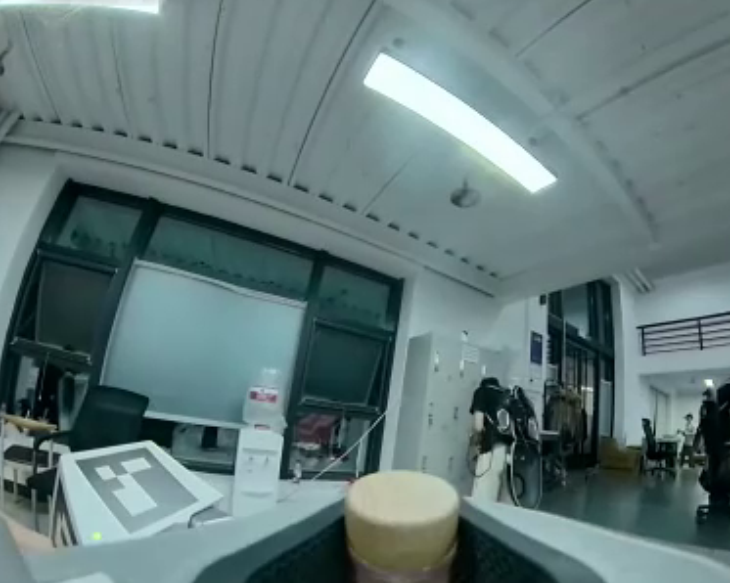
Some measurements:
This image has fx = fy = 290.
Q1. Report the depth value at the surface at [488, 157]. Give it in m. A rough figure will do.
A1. 1.6 m

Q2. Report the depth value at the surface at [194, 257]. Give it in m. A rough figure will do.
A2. 2.8 m

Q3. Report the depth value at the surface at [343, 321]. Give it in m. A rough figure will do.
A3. 3.0 m

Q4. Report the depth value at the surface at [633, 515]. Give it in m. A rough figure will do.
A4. 1.5 m

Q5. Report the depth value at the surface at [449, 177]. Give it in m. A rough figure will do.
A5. 2.2 m

